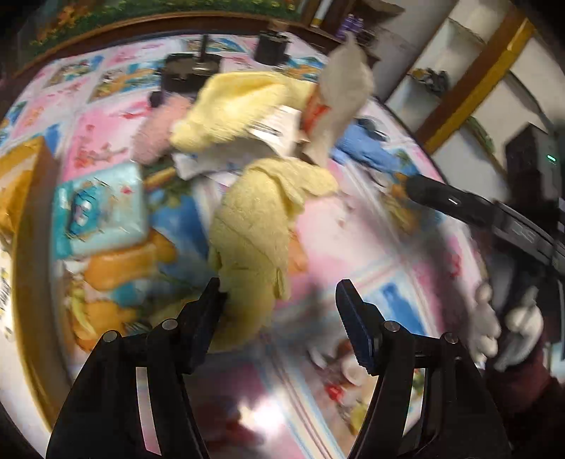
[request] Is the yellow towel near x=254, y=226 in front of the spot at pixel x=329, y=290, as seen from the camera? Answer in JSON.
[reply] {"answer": true}
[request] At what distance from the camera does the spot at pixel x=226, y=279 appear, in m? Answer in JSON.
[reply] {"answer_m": 0.10}
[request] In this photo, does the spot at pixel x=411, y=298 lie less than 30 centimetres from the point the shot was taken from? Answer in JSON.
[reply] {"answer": true}
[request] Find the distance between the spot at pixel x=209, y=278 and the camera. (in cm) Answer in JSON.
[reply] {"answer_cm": 13}
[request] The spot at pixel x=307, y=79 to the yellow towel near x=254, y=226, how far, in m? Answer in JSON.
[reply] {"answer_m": 0.35}
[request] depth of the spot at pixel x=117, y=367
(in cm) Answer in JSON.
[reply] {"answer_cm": 5}
